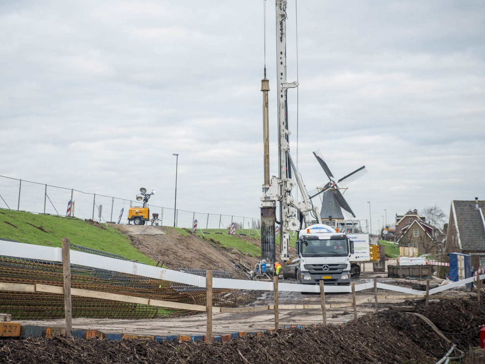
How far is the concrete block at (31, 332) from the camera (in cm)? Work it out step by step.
Opposite edges: (20, 331), (42, 331)
True size ≈ 25.6 cm
Size in pixels = 42 - 20 = 22 px
Focal length ≈ 480 px
Distance = focal length · true size / size in pixels = 480 · 25.6 / 22 = 558.5 cm
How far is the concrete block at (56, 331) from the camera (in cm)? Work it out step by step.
Opposite edges: (45, 332), (65, 332)
True size ≈ 24.8 cm
Size in pixels = 65 - 45 = 20 px
Distance = focal length · true size / size in pixels = 480 · 24.8 / 20 = 595.2 cm
